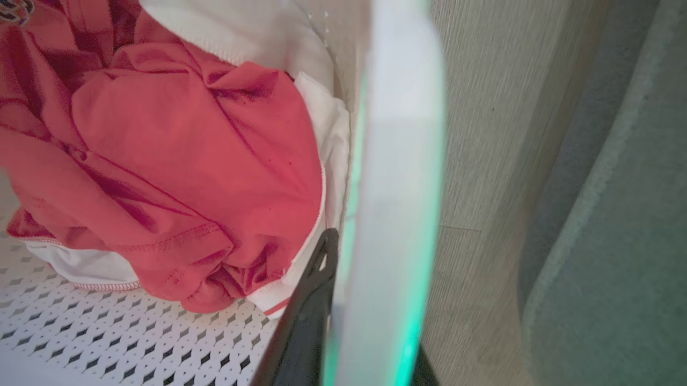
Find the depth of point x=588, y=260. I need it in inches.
4.8
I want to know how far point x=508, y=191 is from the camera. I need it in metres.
0.243
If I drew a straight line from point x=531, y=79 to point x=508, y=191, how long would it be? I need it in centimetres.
9.7
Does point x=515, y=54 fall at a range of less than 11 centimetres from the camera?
no
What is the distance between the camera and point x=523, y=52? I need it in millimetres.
206
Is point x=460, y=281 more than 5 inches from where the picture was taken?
yes
